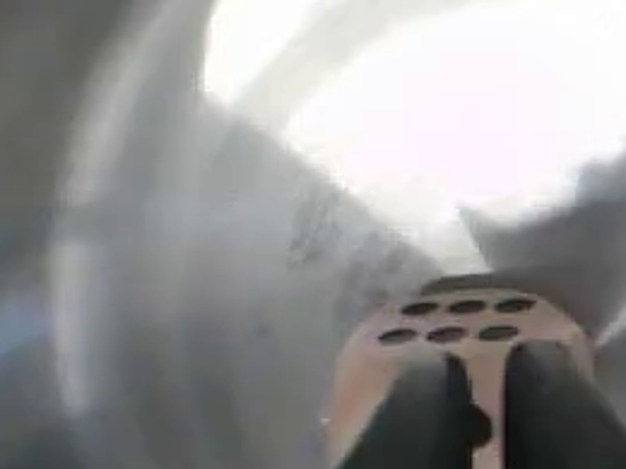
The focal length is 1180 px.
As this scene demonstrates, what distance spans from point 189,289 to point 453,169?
4.5cm

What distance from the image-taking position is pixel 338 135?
0.166 metres

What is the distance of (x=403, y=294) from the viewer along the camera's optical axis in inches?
6.69

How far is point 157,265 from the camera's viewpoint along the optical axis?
18.0 cm

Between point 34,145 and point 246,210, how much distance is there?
0.031 meters

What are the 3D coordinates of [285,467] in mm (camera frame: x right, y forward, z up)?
(-4, 185, -35)

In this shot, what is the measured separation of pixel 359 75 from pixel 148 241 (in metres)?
0.041

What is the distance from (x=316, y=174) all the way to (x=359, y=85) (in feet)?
0.048

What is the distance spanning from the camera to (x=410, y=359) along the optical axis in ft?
0.401

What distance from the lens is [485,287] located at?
0.165 meters

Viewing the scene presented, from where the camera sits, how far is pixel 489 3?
15.3 cm

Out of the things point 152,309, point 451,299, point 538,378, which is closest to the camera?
point 538,378

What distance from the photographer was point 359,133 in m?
0.165

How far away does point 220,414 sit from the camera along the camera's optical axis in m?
0.185

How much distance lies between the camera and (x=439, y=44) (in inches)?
6.19

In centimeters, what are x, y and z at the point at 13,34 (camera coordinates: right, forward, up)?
(-3.6, 14.7, 2.4)

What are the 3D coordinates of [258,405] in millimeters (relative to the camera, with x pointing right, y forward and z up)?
(-8, 183, -26)

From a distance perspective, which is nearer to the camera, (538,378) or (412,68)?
(538,378)

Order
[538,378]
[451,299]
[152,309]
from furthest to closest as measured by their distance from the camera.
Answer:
[152,309] → [451,299] → [538,378]

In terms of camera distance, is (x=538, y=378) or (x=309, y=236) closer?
(x=538, y=378)

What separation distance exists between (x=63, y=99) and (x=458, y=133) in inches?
2.09

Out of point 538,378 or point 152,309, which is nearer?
point 538,378

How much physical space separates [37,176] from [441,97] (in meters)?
0.056
